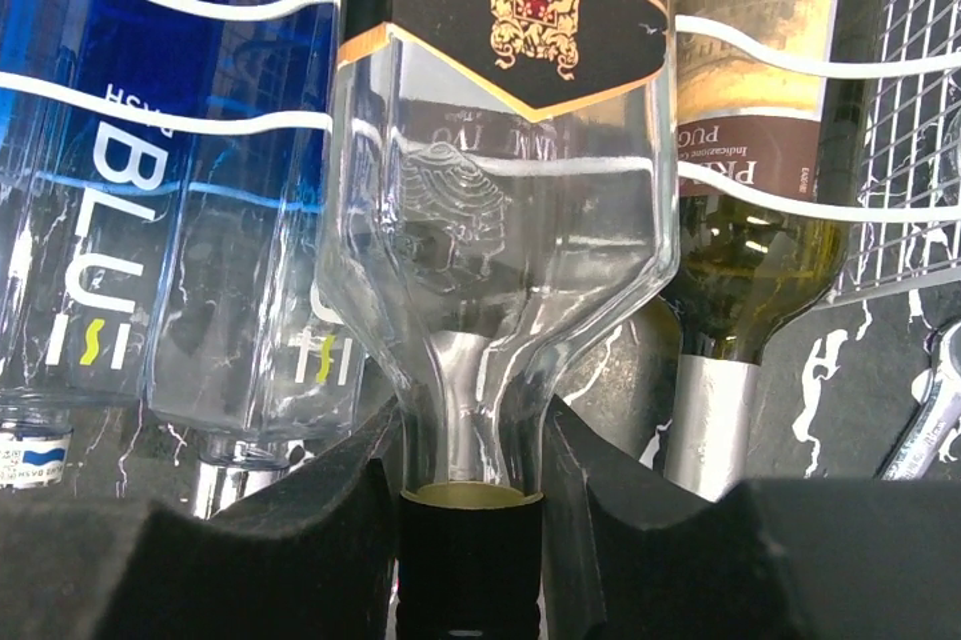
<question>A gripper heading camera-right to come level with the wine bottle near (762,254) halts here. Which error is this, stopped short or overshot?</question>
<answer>Stopped short</answer>
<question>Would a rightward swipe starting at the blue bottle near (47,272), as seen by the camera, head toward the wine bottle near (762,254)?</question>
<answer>Yes</answer>
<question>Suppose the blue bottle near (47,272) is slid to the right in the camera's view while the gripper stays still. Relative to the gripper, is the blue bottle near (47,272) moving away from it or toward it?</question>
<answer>Toward it</answer>
